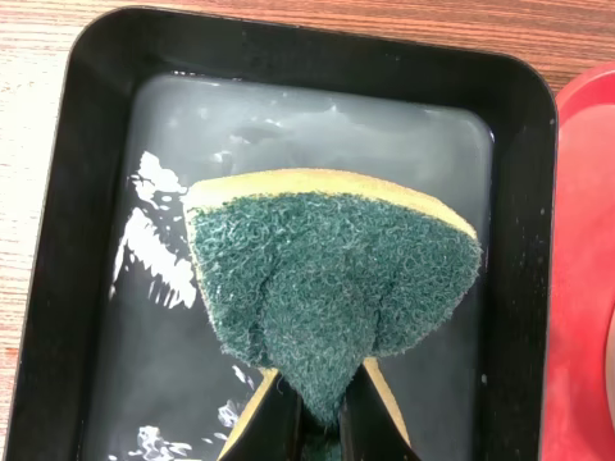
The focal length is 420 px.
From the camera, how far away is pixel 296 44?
0.166m

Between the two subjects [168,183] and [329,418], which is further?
[168,183]

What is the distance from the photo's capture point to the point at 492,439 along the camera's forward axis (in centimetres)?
16.6

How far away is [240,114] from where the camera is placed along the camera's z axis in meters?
0.194

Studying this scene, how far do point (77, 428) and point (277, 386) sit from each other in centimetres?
15.0

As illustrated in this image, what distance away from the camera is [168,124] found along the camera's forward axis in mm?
193

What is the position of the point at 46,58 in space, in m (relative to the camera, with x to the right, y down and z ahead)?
(-0.122, -0.081, 0.198)

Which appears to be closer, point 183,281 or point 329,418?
point 329,418

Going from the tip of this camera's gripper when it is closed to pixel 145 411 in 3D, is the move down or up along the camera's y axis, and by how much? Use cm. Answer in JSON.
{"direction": "down", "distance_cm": 4.5}

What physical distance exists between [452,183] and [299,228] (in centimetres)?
14.0

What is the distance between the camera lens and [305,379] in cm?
7.5

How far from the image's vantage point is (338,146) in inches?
7.60

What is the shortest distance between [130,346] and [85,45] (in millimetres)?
123

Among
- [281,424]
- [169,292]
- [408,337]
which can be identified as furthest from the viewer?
[169,292]

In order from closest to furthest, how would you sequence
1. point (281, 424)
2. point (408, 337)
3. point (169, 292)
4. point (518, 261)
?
point (281, 424)
point (408, 337)
point (518, 261)
point (169, 292)

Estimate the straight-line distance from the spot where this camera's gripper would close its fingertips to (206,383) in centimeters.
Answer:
10.6

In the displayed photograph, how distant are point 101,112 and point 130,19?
39mm

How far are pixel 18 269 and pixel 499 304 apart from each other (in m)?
0.212

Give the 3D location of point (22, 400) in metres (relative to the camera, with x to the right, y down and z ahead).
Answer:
(-0.100, 0.059, 0.148)

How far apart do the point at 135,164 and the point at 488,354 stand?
178 millimetres

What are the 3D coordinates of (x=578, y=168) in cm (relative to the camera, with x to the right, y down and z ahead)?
(13.1, -3.0, 19.4)

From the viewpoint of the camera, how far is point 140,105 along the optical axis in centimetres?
19.3

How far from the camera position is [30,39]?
19.9 centimetres

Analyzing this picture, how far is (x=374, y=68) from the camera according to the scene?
17.4cm

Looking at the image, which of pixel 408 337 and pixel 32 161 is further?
pixel 32 161

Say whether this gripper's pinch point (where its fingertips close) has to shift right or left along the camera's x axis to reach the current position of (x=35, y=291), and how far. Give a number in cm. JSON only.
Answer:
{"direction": "left", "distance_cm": 9.9}

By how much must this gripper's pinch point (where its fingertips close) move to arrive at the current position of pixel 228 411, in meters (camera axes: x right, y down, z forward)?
(-0.038, 0.046, 0.088)
